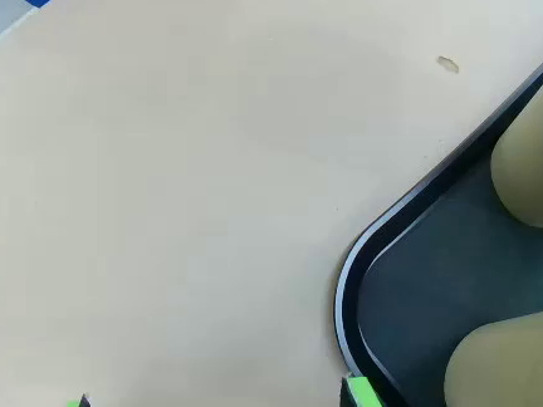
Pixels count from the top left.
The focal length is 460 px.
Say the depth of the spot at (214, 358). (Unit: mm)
The depth is 237mm.
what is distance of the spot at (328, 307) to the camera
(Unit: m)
Depth: 0.244m.
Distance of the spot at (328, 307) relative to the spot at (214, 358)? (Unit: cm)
They're about 6.8cm apart.
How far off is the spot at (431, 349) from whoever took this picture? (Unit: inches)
Approximately 9.2in.
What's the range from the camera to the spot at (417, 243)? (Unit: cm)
It's 24.9cm away.
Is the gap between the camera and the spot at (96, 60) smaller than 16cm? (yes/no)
No.
